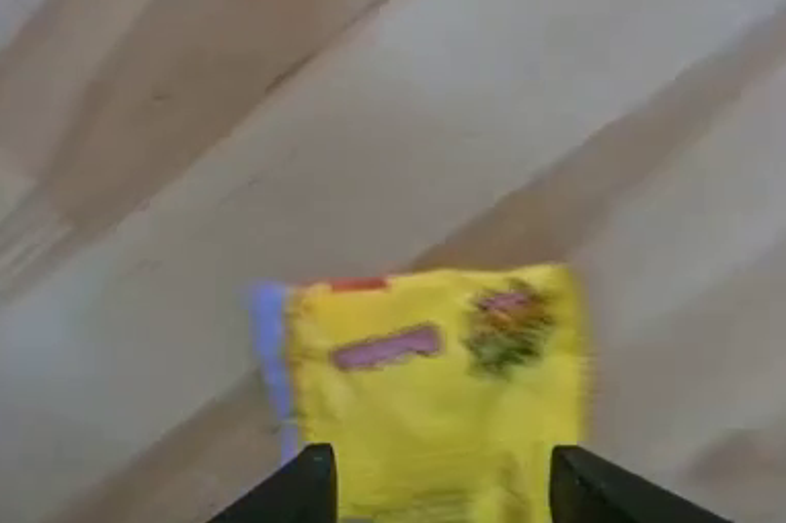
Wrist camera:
TCP approach distance the single yellow square candy packet: 47 millimeters
